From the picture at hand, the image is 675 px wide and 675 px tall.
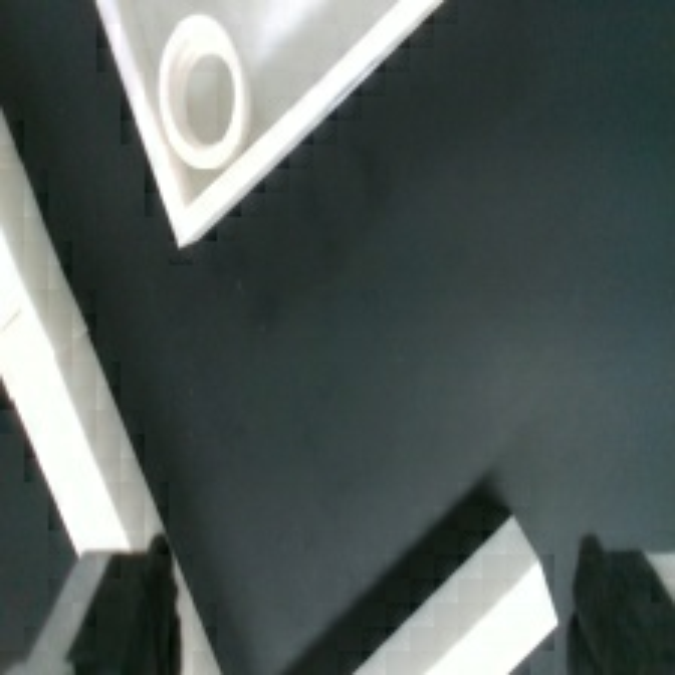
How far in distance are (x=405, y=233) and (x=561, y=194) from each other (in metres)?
0.075

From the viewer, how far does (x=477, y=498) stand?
23.7 cm

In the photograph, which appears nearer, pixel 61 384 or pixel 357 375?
pixel 61 384

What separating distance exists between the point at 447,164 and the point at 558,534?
0.395 feet

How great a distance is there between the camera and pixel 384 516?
0.235 metres

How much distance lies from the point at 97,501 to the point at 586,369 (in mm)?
225

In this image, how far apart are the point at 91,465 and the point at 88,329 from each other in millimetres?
39

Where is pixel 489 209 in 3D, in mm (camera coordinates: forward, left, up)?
(223, -69, 32)

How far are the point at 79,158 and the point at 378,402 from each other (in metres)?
0.147

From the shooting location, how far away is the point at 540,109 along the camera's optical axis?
0.723 feet

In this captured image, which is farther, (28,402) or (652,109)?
(652,109)

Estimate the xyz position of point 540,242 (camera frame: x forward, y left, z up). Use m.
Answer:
(0.226, -0.094, 0.024)

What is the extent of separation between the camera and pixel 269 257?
0.219 metres

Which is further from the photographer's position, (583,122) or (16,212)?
(583,122)

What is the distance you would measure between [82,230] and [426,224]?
0.507 feet

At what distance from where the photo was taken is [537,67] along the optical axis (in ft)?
0.717

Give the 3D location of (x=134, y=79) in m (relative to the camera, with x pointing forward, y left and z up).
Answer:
(0.180, 0.078, 0.053)

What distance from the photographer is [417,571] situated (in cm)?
23.9

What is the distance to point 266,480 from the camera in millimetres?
228

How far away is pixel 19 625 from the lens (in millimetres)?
228

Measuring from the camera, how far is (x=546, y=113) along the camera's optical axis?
0.221 meters
